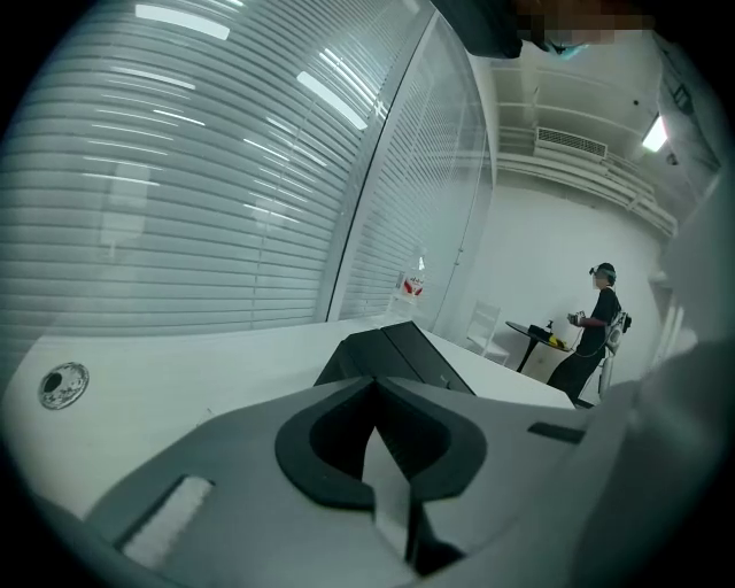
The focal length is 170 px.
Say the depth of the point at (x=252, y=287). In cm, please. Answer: 26.0 centimetres.
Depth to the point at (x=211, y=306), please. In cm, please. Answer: 21.4 centimetres.
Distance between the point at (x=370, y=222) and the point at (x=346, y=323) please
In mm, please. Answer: 252 millimetres.
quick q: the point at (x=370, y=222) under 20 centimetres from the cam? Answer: No.
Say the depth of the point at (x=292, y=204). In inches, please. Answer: 10.4 inches.
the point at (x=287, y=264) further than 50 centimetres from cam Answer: No.
